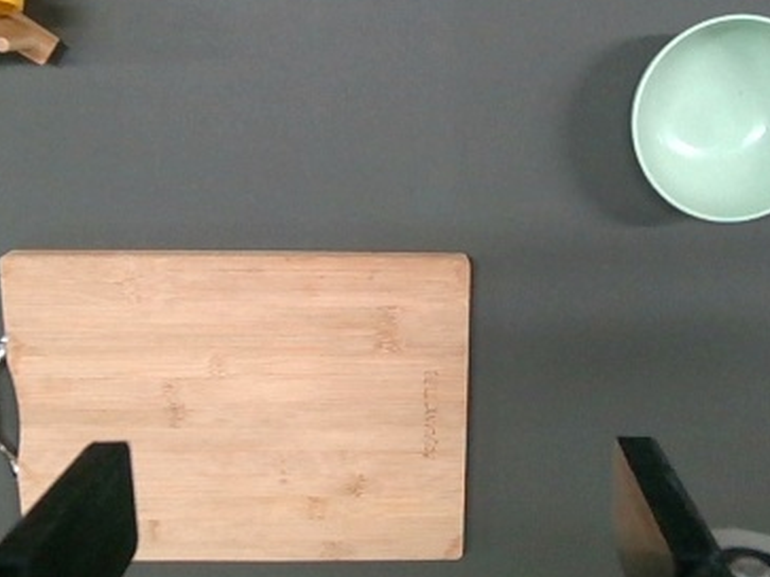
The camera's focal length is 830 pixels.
Operator: Tell me if the cutting board @ (283,393) would slide into a 200 mm opening without touching the sides. (Y/N)
Robot: N
Operator: I'd like the distance from the camera to the cutting board @ (283,393). [millimetres]
Robot: 598
